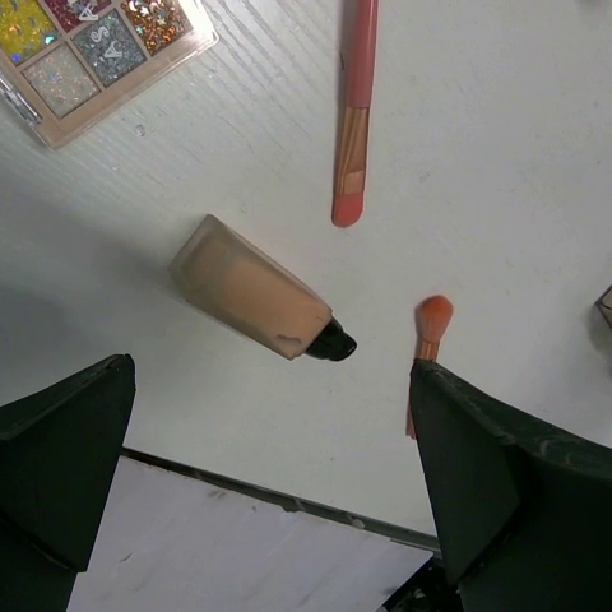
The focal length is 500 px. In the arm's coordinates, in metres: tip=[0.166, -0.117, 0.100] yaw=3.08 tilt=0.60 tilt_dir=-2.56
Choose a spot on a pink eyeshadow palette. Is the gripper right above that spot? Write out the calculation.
Pink eyeshadow palette: pixel (65, 60)
Where the gripper would land: (195, 278)
Error right in the image ≈ -0.029 m
Error up in the image ≈ 0.077 m
Image right, in the arm's axes = (cos(yaw), sin(yaw)) = (cos(3.08), sin(3.08)) = (-0.998, 0.062)
Image up, in the arm's axes = (-sin(yaw), cos(yaw)) = (-0.062, -0.998)
Move = error right · image right + error up · image up = -0.029 · (-0.998, 0.062) + 0.077 · (-0.062, -0.998) = (0.024, -0.079) m
Goal = tip + move = (0.166, -0.117) + (0.024, -0.079) = (0.190, -0.196) m
Length of the move = √(0.024² + (-0.079)²) = 0.083 m
Lined up (within 0.02 m)? 0.083 ≥ 0.02, so no
